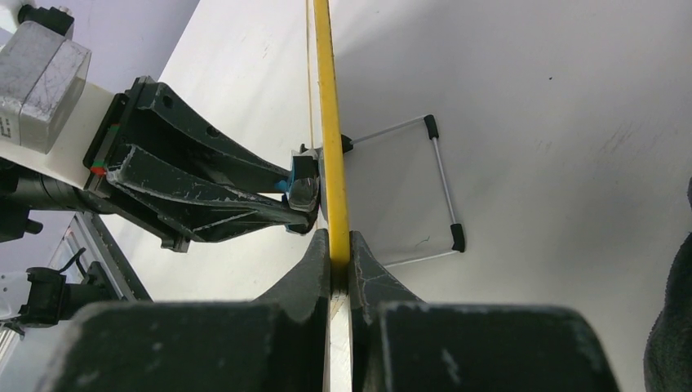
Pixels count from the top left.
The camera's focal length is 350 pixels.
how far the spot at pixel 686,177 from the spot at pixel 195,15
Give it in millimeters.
872 mm

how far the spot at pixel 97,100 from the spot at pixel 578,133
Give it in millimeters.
355 mm

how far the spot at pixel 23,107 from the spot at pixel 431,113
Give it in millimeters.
336 mm

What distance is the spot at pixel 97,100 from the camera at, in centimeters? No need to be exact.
19 cm

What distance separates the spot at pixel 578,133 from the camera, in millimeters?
302 mm

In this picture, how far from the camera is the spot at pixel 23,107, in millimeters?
151 mm

